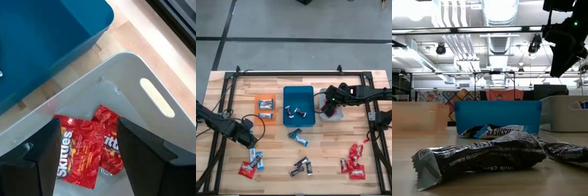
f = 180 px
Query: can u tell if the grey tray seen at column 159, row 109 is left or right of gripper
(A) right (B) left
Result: A
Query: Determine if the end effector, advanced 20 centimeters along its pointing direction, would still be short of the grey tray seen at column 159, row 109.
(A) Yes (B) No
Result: B
